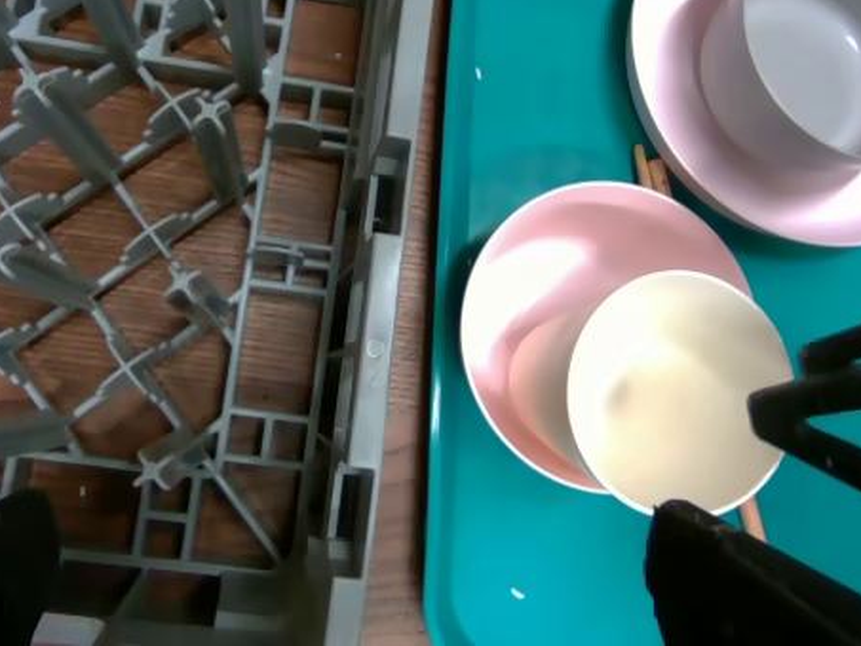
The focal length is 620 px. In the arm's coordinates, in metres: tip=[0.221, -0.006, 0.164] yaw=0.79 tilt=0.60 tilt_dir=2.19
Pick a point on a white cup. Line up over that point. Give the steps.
White cup: at (833, 44)
Where the gripper would land: (305, 440)
Offset right in the picture: about 0.263 m
Offset up in the picture: about 0.197 m
Picture right, in the arm's axes = (cos(yaw), sin(yaw)) = (cos(0.79), sin(0.79)) = (0.704, 0.710)
Picture up, in the arm's axes = (-sin(yaw), cos(yaw)) = (-0.710, 0.704)
Move = offset right * picture right + offset up * picture up = 0.263 * (0.704, 0.710) + 0.197 * (-0.710, 0.704) = (0.045, 0.325) m
Target = tip + move = (0.221, -0.006) + (0.045, 0.325) = (0.266, 0.319) m
Length of the move = sqrt(0.045^2 + 0.325^2) = 0.328 m
Lined up to begin with (within 0.02 m)? 0.328 >= 0.02, so no
